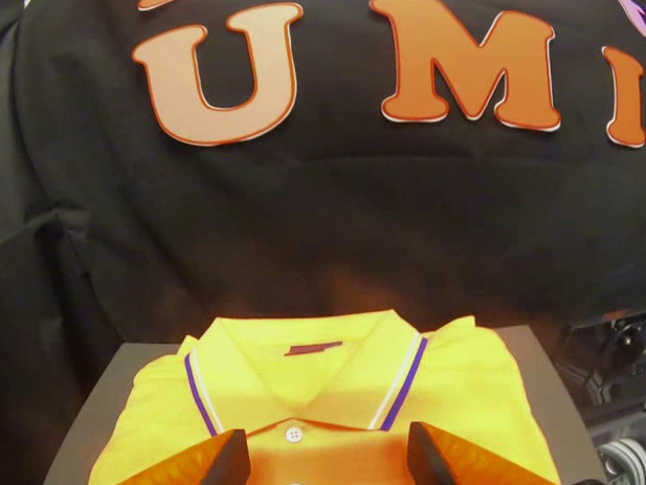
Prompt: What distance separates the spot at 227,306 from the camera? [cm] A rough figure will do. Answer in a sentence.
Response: Relative to the camera, the spot at 227,306 sits at a depth of 77 cm.

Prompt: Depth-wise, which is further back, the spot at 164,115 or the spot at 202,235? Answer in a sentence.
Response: For the spot at 164,115 versus the spot at 202,235, the deeper object is the spot at 202,235.

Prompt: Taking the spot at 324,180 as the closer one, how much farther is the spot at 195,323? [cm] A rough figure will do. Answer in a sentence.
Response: In this image, the spot at 195,323 is behind the spot at 324,180 by roughly 18 cm.

